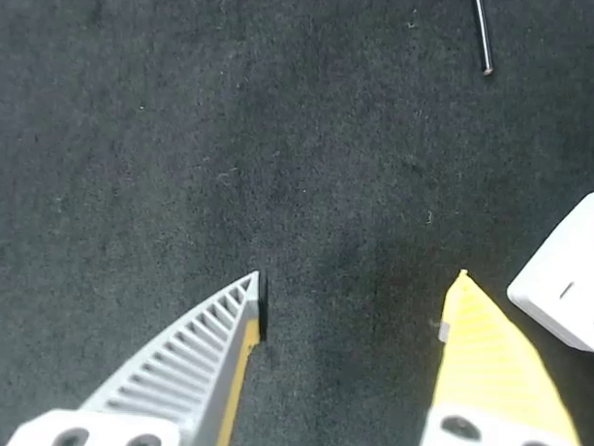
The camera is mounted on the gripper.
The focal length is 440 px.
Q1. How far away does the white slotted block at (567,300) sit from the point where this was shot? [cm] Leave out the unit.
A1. 14.1

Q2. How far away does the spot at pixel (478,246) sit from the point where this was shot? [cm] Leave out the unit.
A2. 16.0

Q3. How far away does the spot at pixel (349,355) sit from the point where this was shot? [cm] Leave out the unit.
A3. 15.9

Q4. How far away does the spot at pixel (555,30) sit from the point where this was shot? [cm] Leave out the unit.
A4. 16.7

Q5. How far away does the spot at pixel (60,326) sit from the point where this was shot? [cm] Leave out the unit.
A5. 17.0

